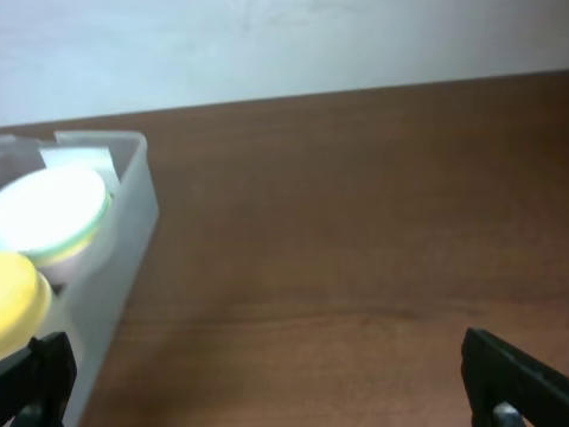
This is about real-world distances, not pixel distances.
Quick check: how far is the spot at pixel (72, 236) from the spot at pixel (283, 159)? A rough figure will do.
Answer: 28 cm
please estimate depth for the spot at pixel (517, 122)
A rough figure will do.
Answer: 55 cm
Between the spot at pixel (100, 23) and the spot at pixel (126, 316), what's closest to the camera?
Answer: The spot at pixel (126, 316)
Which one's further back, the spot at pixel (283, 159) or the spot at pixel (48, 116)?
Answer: The spot at pixel (48, 116)
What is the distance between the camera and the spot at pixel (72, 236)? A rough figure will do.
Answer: 33 cm
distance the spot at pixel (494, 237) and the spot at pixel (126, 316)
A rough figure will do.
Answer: 37 cm
